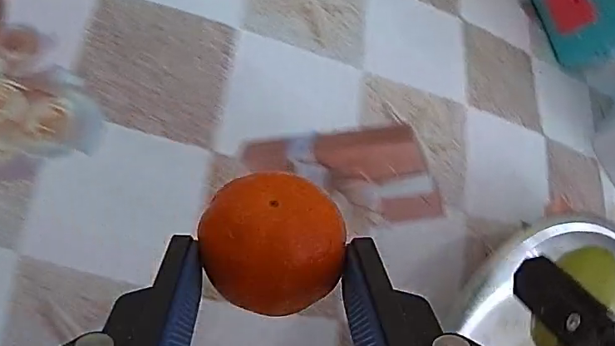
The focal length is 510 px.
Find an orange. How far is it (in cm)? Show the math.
Location: (273, 236)
Edge pixels: (199, 244), (344, 244)
Span in pixels = 344 − 199 = 145 px
Actual span ≈ 3.3 cm
Distance from the camera = focal length × actual span / span in pixels = 510 × 3.3 / 145 = 11.6 cm
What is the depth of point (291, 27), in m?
0.245
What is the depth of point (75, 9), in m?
0.212
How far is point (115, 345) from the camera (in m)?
0.076
